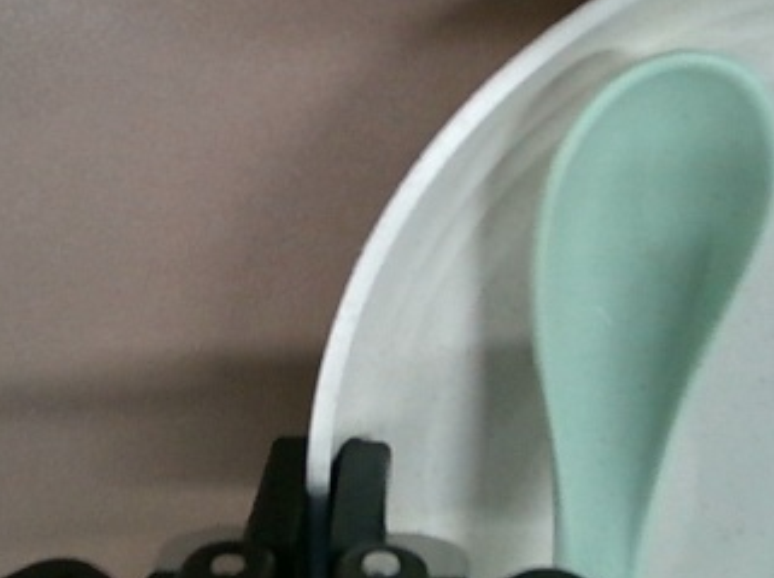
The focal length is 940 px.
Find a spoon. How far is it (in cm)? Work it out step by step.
Position in the image: (659, 186)
Edges: (554, 482), (708, 53)
Span in pixels = √((708 - 554)² + (482 - 53)²) = 456 px
True span ≈ 8.0 cm
Depth = focal length · true span / span in pixels = 940 · 8.0 / 456 = 16.5 cm
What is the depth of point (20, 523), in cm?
17.6
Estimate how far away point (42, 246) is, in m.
0.160
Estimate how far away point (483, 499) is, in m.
0.173
